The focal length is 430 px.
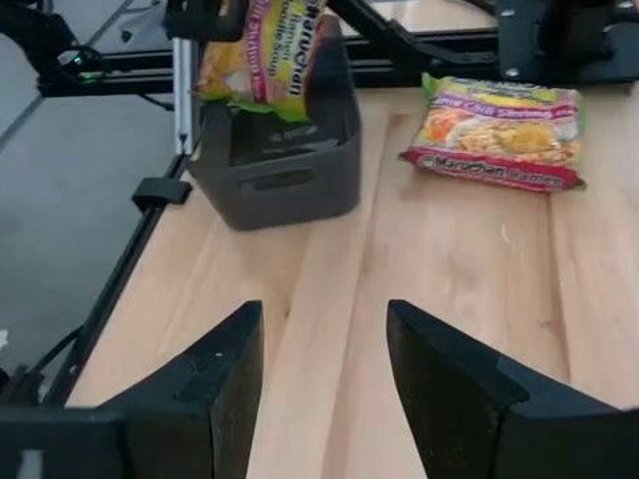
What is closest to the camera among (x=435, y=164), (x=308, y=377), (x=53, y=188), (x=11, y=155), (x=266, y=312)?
(x=308, y=377)

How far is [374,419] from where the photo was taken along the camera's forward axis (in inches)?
10.69

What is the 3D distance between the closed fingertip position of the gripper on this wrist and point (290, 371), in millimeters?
202

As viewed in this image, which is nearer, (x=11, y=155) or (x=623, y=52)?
(x=623, y=52)

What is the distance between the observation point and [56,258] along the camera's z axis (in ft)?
5.03

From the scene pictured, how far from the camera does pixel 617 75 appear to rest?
0.40m

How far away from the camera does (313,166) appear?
314mm

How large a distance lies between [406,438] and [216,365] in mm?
229

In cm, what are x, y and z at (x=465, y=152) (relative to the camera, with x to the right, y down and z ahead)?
(11.6, -7.0, 35.4)

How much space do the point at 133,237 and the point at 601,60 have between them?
1.508 ft

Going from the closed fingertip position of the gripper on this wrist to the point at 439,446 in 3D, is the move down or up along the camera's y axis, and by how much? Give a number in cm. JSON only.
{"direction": "down", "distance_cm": 1.8}

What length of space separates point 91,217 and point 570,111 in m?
1.69

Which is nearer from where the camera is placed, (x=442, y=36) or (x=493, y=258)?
(x=493, y=258)

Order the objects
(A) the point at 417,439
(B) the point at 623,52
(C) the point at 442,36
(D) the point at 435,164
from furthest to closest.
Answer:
1. (C) the point at 442,36
2. (B) the point at 623,52
3. (D) the point at 435,164
4. (A) the point at 417,439

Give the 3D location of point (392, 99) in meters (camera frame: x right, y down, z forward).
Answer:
(0.075, -0.146, 0.458)

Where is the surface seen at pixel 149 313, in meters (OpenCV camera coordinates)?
(-0.138, 0.060, 0.342)

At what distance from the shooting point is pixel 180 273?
14.25 inches

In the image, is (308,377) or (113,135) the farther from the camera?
(113,135)

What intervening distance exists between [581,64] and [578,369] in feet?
0.95

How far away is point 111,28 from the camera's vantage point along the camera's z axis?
8.598 ft

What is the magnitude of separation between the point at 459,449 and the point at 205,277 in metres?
0.31

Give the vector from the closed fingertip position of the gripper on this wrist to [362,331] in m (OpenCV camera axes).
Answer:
(0.027, 0.046, 0.199)

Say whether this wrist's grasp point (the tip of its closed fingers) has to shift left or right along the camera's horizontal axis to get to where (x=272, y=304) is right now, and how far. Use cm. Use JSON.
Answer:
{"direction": "left", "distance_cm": 4.0}

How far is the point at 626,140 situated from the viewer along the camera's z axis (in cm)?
37.9

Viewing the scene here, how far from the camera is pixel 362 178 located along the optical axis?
39.6 cm

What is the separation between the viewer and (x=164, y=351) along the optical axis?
319mm

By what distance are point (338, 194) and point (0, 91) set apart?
2.94 meters
